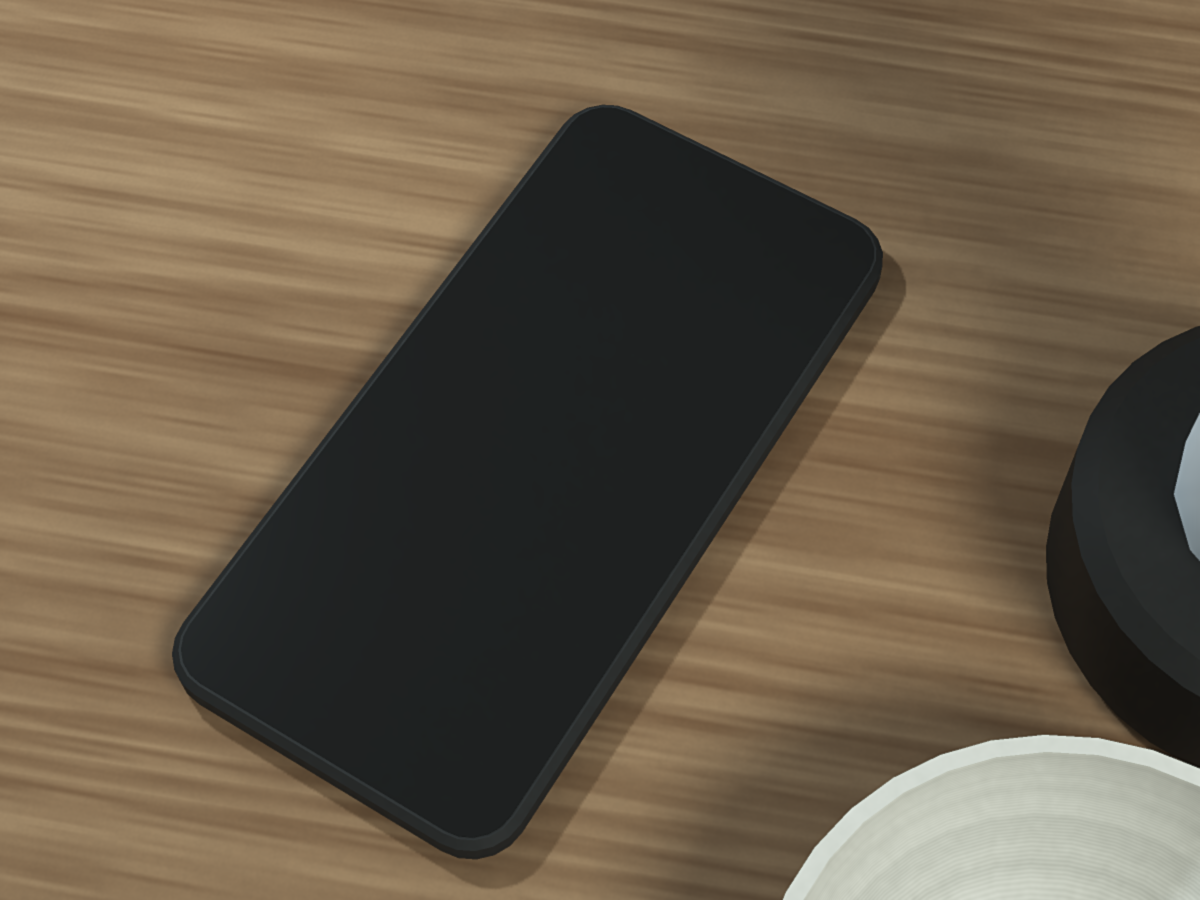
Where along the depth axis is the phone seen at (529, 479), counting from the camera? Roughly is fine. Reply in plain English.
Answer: That's 16 inches.
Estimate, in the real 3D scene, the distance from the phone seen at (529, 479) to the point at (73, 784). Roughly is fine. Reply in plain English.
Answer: They're about 4 inches apart.
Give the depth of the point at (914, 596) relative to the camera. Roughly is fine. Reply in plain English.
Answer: Looks like 16 inches.
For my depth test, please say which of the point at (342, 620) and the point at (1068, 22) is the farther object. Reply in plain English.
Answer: I think the point at (1068, 22).
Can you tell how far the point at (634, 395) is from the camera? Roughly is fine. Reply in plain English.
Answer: The point at (634, 395) sits about 17 inches away.
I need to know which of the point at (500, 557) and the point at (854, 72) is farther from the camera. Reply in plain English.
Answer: It's the point at (854, 72).
